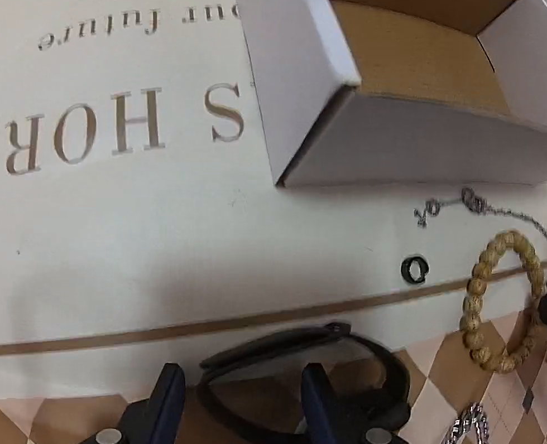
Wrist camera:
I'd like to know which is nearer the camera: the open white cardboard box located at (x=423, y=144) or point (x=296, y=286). open white cardboard box located at (x=423, y=144)
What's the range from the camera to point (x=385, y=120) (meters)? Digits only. 0.085
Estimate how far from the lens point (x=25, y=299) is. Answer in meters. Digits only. 0.107
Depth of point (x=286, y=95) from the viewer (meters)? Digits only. 0.105
